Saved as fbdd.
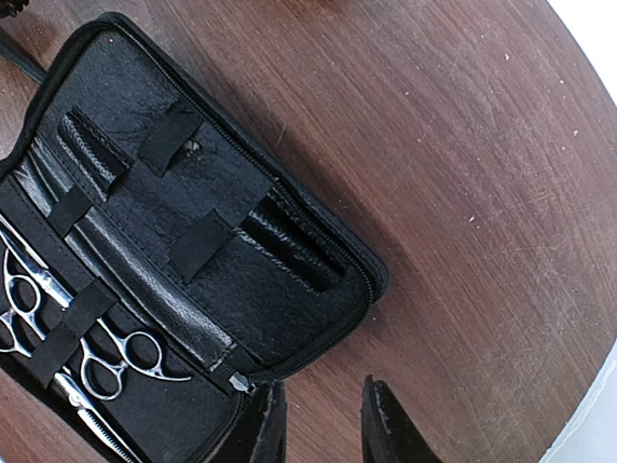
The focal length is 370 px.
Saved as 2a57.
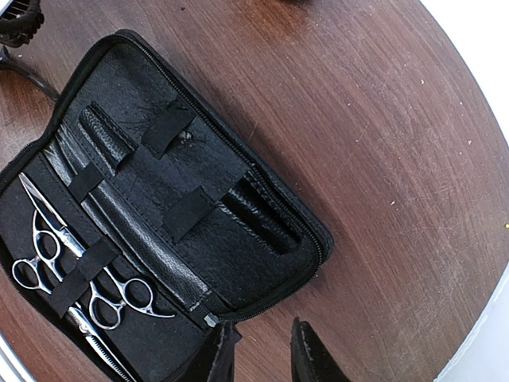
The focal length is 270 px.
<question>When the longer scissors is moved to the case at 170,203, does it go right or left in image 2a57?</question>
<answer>Right.</answer>
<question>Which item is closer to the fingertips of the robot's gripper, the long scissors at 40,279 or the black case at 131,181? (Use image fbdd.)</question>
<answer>The black case.</answer>
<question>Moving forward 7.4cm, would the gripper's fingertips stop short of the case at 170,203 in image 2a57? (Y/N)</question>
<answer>Y.</answer>
